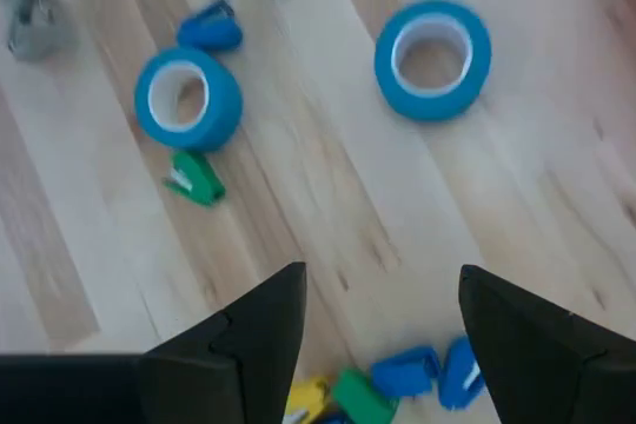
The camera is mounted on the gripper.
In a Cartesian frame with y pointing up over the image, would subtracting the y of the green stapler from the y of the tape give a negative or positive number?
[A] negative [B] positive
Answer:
B
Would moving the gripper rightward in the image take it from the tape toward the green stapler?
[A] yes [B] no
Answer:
B
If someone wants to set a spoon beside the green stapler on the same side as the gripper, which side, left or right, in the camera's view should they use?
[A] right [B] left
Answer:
A
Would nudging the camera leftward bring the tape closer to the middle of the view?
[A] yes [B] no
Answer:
B
